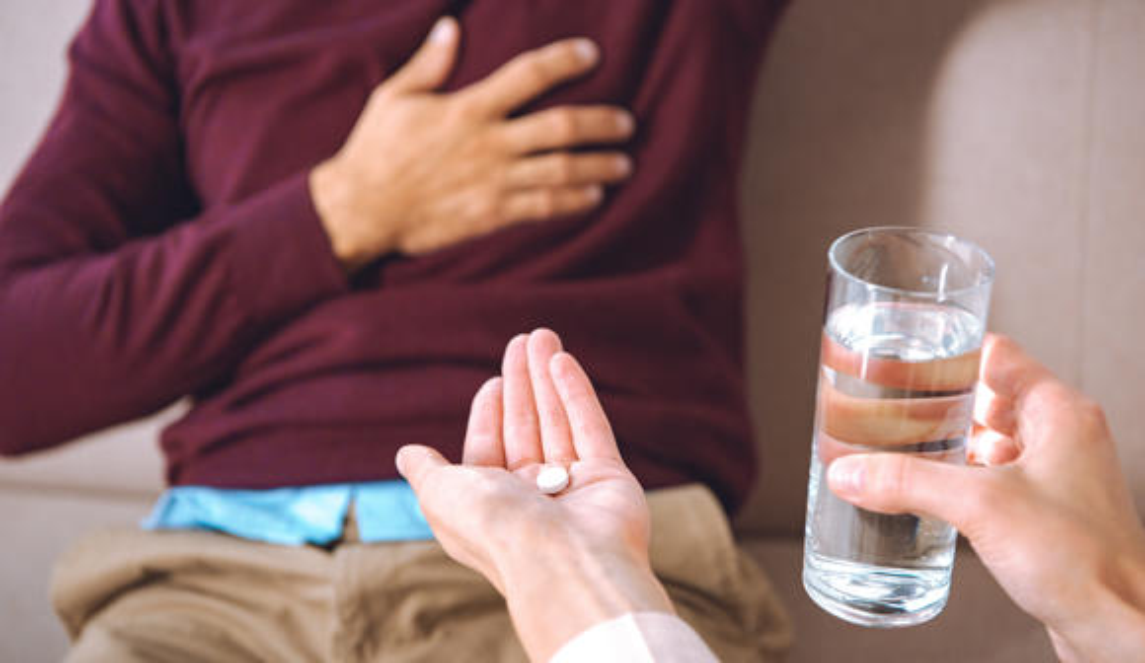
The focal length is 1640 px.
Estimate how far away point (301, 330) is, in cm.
86.2
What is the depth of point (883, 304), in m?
0.587
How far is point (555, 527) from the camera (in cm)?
59.5
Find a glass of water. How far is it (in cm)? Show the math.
Position in the image: (891, 409)
Endpoints: (867, 622), (915, 231)
Size in pixels = √((915 − 867)² + (622 − 231)²) = 394 px
Actual size ≈ 14.5 cm
Depth = focal length × actual size ÷ size in pixels = 1640 × 14.5 ÷ 394 = 60.4 cm
